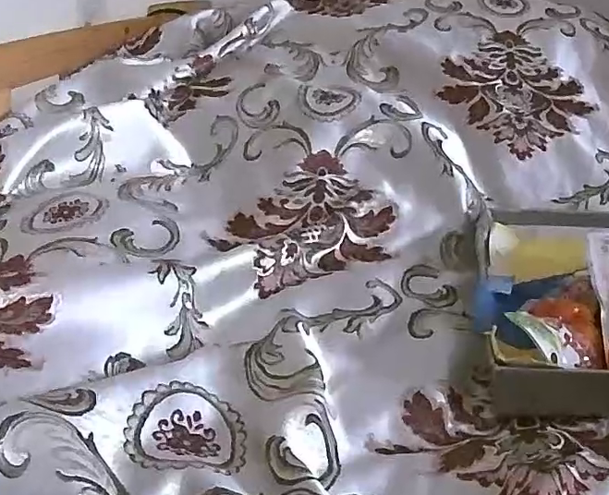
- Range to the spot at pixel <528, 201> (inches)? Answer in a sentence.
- The depth is 24in.
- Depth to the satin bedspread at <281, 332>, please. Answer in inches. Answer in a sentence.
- It's about 17in away.
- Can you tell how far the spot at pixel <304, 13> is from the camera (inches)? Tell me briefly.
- Around 35in.
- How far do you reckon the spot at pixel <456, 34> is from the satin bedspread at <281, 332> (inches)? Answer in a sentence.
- I get 19in.
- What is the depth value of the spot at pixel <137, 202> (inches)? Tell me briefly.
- 23in or so.
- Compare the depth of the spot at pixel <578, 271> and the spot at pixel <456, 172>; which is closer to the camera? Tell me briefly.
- Looks like the spot at pixel <578, 271>.
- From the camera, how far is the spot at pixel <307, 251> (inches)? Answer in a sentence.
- The depth is 22in.
